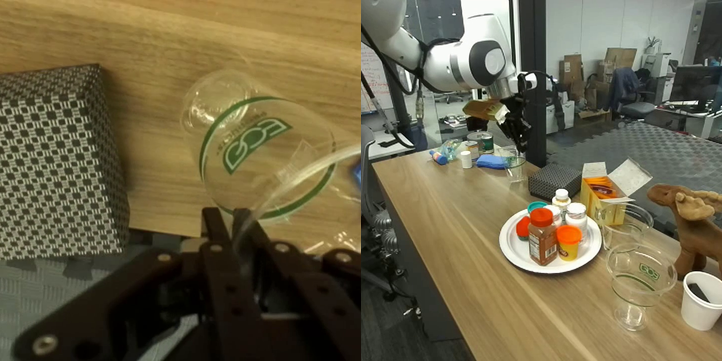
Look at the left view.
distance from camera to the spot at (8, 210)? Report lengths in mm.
219 mm
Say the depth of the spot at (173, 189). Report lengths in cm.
28.8 cm
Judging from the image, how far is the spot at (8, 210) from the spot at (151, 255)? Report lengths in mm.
138 mm
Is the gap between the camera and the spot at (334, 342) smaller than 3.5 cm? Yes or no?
no
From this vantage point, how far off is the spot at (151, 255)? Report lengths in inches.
4.7 in
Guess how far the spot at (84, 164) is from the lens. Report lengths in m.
0.201 m
